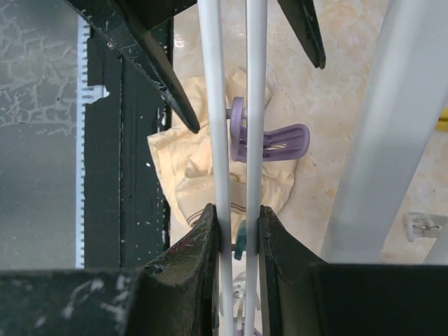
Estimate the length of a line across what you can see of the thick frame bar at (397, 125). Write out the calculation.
Physical span ~ 2.4 cm
Opposite edges: (361, 110), (428, 139)
Apparent span = sqrt((428 - 361)**2 + (139 - 110)**2) = 73 px
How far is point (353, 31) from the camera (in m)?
0.373
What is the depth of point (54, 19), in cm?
41.6
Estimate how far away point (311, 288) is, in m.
0.039
